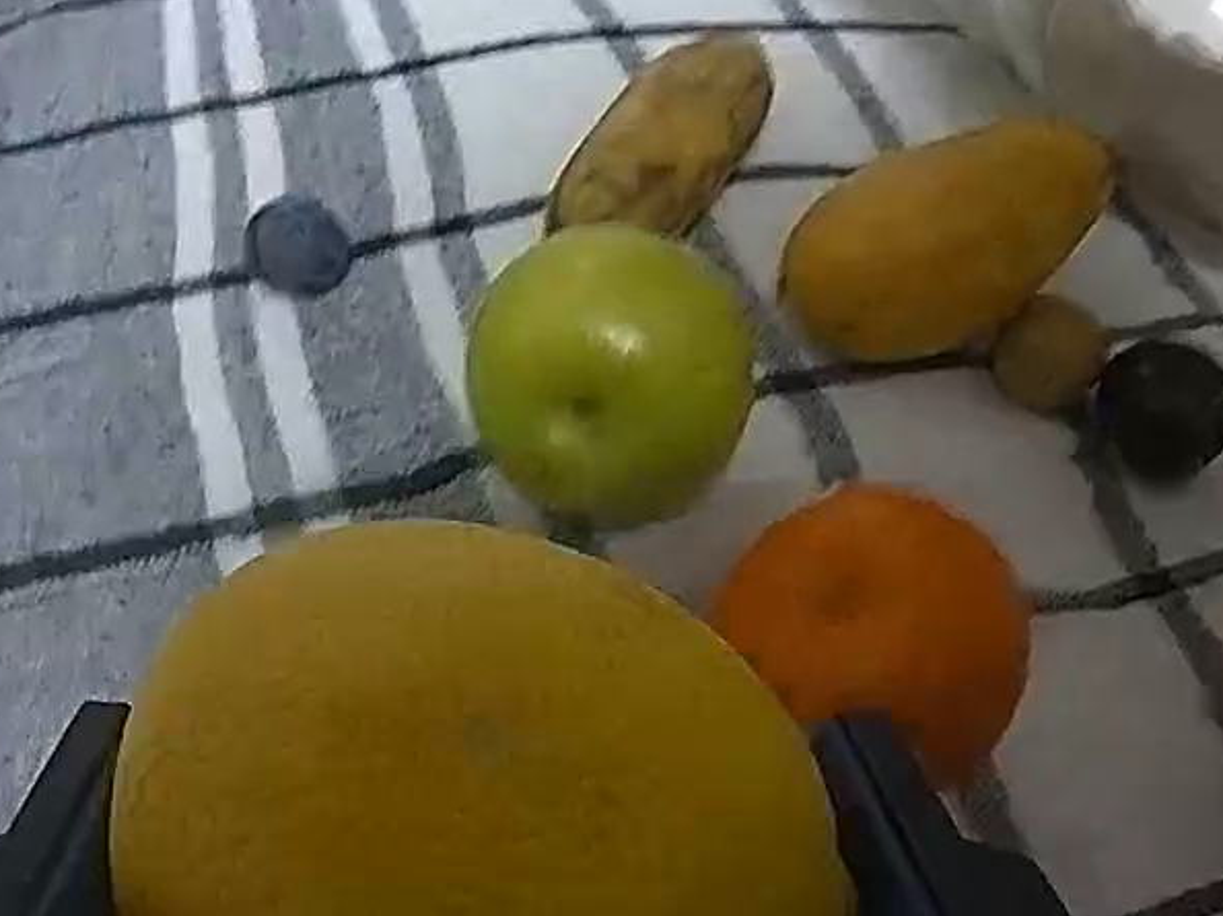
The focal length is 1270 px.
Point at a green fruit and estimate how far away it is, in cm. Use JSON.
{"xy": [604, 375], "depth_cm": 19.4}
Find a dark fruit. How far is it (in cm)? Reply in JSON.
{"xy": [1166, 404], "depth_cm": 21.3}
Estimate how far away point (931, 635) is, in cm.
16.3
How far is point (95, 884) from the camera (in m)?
0.093
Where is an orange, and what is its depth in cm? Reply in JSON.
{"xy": [880, 600], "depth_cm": 16.7}
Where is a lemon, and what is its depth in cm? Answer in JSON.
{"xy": [468, 851], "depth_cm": 8.6}
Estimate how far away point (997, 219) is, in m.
0.219
